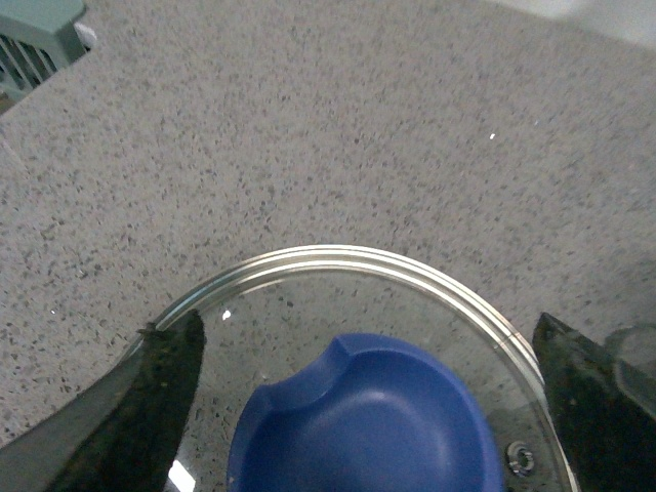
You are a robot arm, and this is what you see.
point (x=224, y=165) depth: 20 cm
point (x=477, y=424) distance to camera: 9 cm
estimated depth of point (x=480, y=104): 24 cm
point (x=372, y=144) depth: 22 cm
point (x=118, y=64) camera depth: 23 cm
